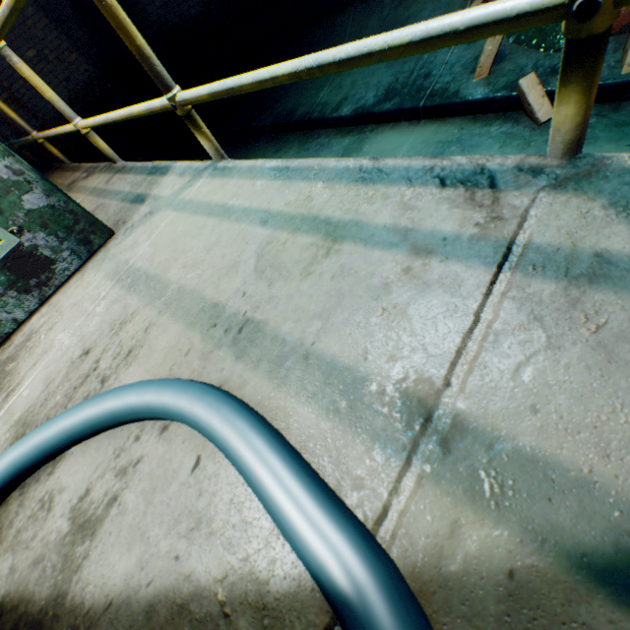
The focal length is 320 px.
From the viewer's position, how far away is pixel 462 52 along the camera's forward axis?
2.53 m

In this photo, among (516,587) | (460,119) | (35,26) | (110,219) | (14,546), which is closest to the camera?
(516,587)

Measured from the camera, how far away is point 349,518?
1.43ft

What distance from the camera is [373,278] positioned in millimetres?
692

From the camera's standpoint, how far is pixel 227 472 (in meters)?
0.60

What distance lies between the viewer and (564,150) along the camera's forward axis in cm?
62

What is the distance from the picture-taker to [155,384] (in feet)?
2.31

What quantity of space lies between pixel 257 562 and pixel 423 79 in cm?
334

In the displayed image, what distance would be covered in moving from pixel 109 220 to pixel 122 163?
28.1 inches

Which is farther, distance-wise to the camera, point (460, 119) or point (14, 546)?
point (460, 119)

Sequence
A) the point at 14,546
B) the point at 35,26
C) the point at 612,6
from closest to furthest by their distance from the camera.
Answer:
1. the point at 612,6
2. the point at 14,546
3. the point at 35,26

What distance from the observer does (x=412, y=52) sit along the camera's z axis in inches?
24.7

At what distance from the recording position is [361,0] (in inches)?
130

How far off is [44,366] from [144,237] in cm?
60

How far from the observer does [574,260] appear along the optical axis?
1.73 ft

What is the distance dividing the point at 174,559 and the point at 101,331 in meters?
0.80

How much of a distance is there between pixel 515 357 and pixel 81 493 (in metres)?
0.96

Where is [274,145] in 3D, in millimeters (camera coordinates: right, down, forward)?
(-460, -1912, 3547)

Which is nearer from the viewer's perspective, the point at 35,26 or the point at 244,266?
the point at 244,266

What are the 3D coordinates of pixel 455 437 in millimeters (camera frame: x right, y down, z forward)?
(210, 184, 472)

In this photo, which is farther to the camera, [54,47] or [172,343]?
[54,47]

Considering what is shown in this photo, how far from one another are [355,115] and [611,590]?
3.32 meters

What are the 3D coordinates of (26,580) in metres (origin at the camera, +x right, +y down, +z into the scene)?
(-0.62, 0.57, 0.68)
